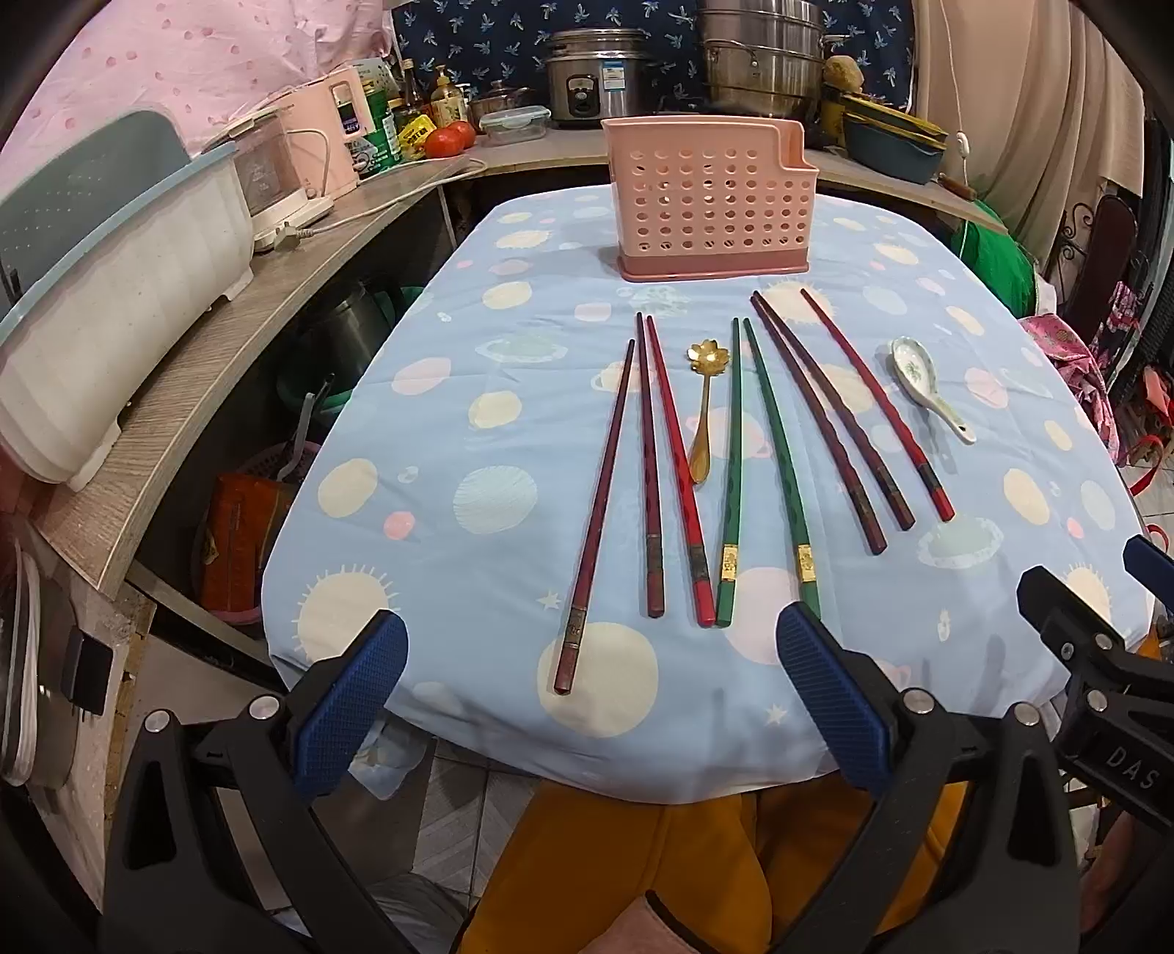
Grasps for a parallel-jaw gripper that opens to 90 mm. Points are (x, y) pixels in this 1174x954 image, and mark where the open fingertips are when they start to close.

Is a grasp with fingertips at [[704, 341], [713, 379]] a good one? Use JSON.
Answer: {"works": true}

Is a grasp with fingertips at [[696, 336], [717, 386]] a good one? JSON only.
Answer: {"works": true}

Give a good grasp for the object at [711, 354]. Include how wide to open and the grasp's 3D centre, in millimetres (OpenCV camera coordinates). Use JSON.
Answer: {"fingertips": [[697, 337], [716, 385]], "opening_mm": 55, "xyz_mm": [81, -80, 294]}

